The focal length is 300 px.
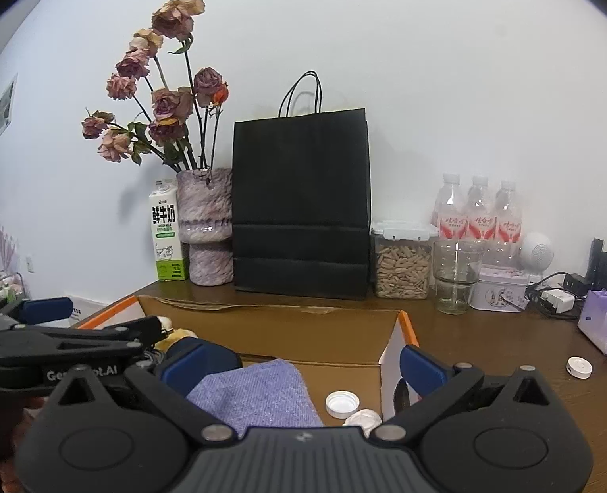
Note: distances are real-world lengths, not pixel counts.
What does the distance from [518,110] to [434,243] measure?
0.367 m

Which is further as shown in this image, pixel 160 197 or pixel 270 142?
pixel 160 197

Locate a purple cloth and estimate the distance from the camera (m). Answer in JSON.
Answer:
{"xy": [257, 391], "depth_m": 0.194}

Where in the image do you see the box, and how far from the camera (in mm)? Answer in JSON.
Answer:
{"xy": [305, 331], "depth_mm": 305}

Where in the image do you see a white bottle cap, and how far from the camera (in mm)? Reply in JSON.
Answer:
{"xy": [342, 403], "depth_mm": 235}

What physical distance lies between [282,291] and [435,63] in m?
0.566

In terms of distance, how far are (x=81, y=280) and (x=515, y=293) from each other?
4.391ft

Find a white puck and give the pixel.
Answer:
[579,365]

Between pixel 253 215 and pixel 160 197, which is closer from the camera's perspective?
pixel 253 215

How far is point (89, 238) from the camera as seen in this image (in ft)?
2.796

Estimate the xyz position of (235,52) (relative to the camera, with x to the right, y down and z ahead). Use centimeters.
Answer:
(-16.2, -47.1, 58.9)

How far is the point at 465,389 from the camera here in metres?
0.067

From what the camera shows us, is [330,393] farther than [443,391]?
Yes

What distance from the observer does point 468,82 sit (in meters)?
0.472

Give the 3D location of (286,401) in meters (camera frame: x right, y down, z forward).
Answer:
(-0.013, 0.108, 0.186)

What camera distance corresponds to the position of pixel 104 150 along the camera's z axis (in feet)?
1.527

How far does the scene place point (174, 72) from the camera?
2.104 feet

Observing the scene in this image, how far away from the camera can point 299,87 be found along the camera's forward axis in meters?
0.573

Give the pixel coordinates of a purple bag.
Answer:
[602,323]

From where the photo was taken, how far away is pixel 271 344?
0.316 m

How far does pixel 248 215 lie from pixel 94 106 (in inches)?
30.61

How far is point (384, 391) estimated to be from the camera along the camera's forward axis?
248 millimetres
